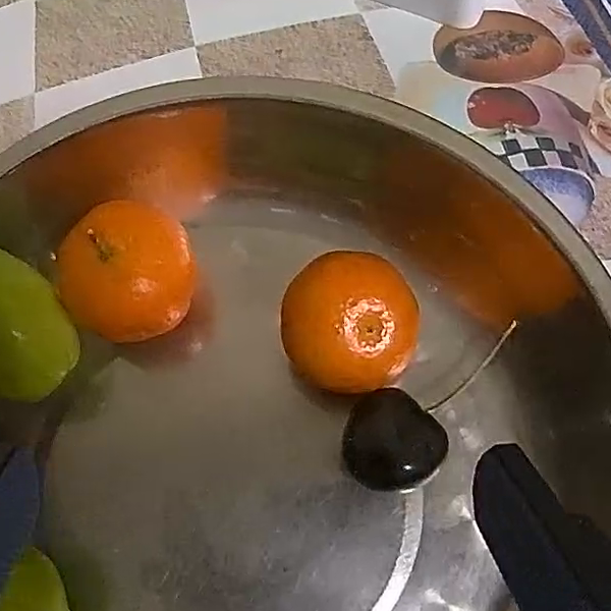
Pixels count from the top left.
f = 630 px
the orange at x=346, y=307 measured width (mm): 35
the orange at x=346, y=307 depth (mm): 154
